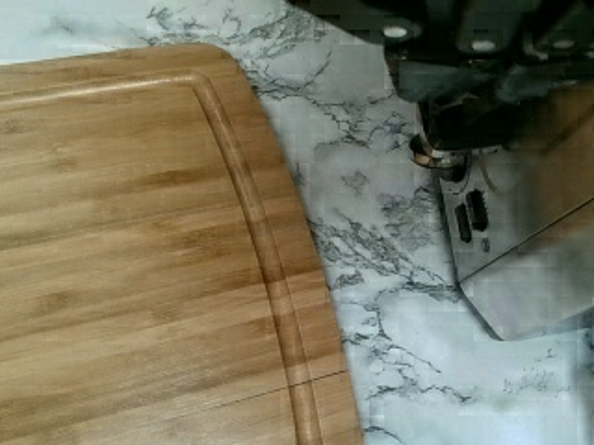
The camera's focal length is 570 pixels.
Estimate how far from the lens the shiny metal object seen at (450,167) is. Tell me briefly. The distance from the camera to the shiny metal object seen at (450,167) is 9.3 in.
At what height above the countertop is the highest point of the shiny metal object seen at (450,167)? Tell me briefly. The top of the shiny metal object seen at (450,167) is 2.5 in above the countertop.
